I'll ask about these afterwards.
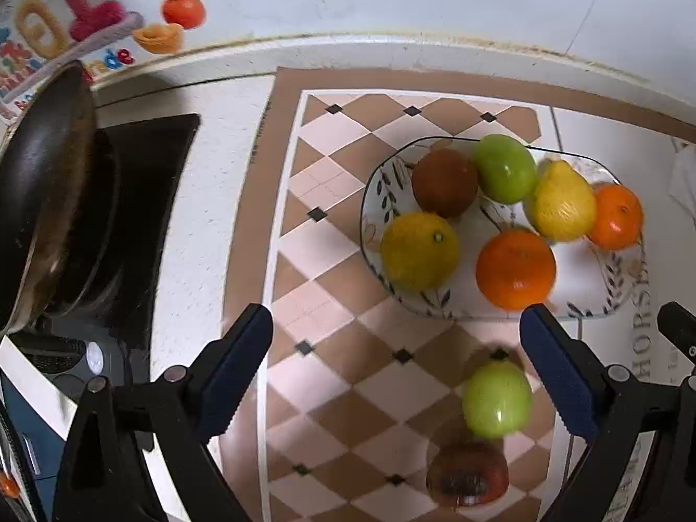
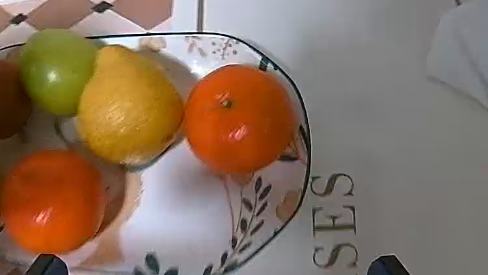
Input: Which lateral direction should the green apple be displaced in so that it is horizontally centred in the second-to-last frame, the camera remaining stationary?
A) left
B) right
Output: A
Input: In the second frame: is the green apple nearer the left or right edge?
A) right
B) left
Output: B
